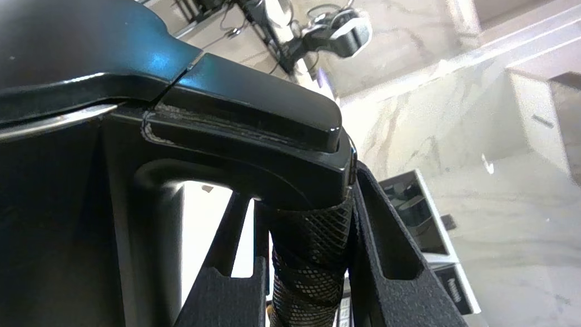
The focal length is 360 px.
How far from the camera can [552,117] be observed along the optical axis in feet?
3.796

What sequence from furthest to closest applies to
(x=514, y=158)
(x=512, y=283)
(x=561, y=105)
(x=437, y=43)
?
(x=437, y=43) > (x=514, y=158) > (x=561, y=105) > (x=512, y=283)

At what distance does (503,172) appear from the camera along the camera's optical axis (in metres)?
1.291

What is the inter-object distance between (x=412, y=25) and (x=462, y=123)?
0.644 m

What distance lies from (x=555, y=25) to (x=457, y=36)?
49.9 centimetres

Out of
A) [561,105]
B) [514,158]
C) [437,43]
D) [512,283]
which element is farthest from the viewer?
[437,43]

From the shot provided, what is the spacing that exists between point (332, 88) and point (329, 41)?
2.425ft

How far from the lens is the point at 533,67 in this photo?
126.3 centimetres

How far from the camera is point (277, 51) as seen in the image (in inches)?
49.72

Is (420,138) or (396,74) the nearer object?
(420,138)

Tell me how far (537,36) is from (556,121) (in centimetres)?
33.0

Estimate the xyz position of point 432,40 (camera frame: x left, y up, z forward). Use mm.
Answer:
(-683, 586, 1795)

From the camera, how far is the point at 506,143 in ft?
4.554

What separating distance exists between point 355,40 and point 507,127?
0.725 metres

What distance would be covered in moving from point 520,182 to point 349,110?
2.152ft

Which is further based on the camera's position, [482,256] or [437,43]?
[437,43]

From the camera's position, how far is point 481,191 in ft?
4.102

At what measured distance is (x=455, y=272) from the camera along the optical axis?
18.57 inches

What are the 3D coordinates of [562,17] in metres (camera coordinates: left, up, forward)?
(-0.968, 0.520, 1.350)

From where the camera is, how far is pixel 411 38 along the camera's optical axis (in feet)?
5.927

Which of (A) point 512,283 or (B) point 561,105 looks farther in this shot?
(B) point 561,105

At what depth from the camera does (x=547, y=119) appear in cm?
118.9

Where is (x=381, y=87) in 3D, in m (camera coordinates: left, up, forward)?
(-0.420, 0.348, 1.719)
